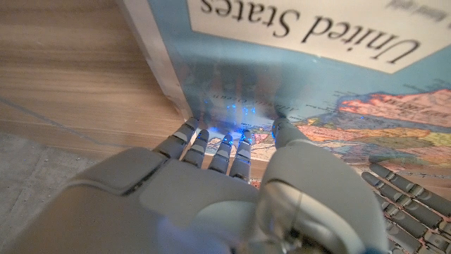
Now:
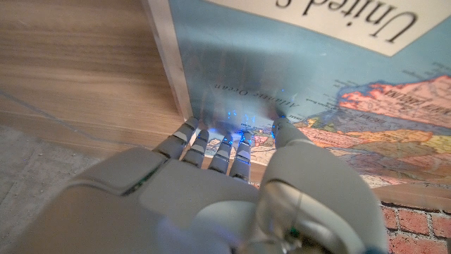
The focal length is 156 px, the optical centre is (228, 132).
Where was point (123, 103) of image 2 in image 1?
[130, 110]
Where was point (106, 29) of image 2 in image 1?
[118, 47]
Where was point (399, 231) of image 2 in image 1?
hidden
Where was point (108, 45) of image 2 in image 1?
[120, 60]
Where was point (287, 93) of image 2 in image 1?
[287, 100]
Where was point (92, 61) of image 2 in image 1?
[103, 74]
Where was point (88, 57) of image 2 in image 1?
[99, 71]
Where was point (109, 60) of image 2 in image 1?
[119, 73]
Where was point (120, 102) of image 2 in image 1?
[127, 110]
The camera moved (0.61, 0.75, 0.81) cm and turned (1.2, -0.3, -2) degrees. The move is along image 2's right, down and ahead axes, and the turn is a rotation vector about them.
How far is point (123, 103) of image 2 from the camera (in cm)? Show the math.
In image 1: (130, 110)
Lens distortion: small
Without the rotation = (130, 110) rotated by (-1.2, 0.3, 2) degrees = (132, 110)
Parallax in x = 132 - 123 = 9 px, too small to triangulate
Depth by eye ≈ 18.8 cm
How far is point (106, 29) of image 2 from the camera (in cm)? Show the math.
In image 1: (118, 47)
Lens distortion: small, but non-square pixels can throw off triangulation
Depth by eye ≈ 10.4 cm
